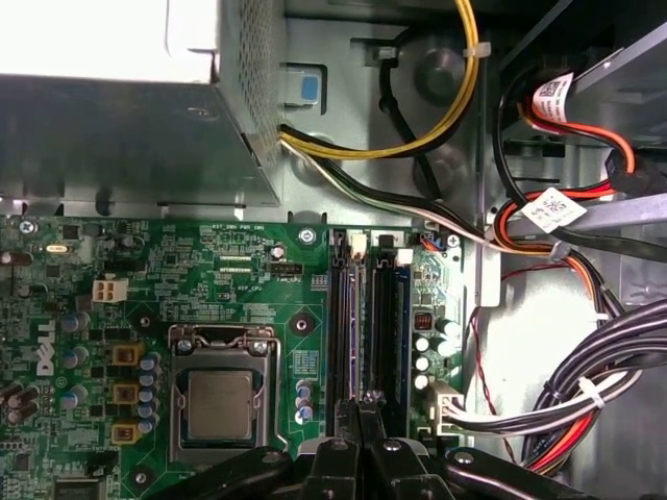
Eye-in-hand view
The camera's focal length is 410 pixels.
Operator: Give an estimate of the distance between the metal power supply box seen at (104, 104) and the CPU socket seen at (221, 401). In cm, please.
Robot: approximately 15.7 centimetres
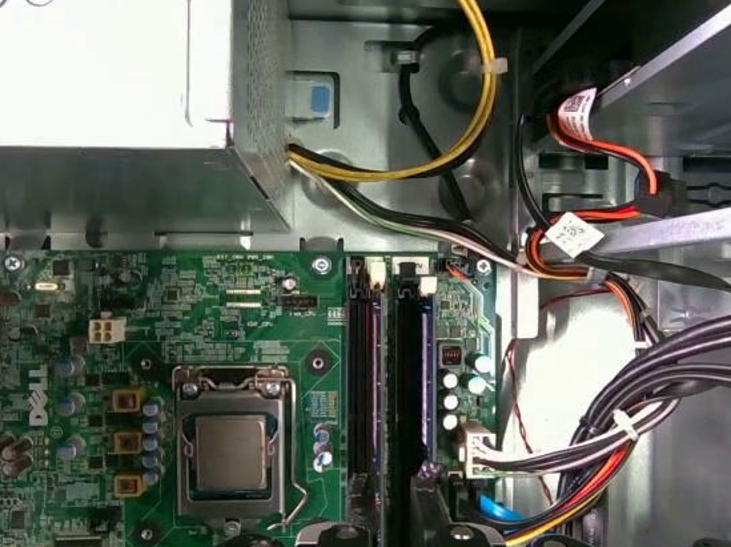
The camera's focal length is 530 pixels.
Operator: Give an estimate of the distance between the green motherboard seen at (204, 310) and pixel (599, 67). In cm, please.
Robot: approximately 18.0 centimetres
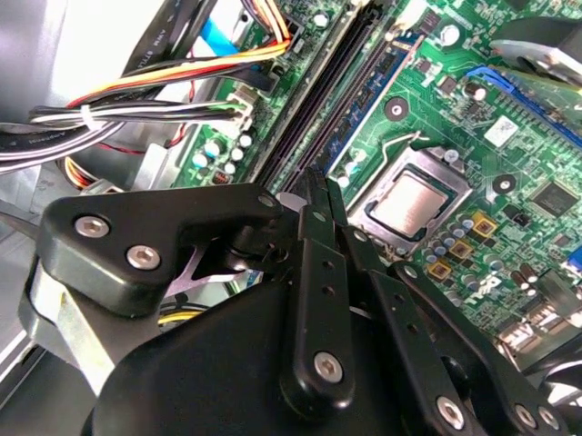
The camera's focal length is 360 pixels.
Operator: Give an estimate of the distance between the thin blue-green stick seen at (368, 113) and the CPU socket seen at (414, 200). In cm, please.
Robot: approximately 5.4 centimetres
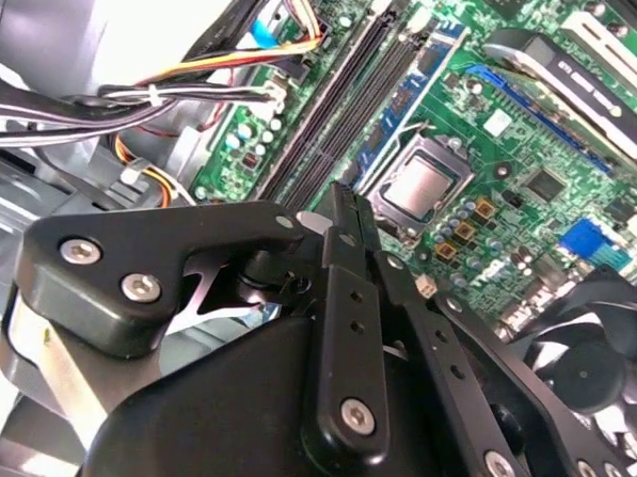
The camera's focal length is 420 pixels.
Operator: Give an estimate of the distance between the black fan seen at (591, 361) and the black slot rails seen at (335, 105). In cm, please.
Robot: approximately 19.1 centimetres
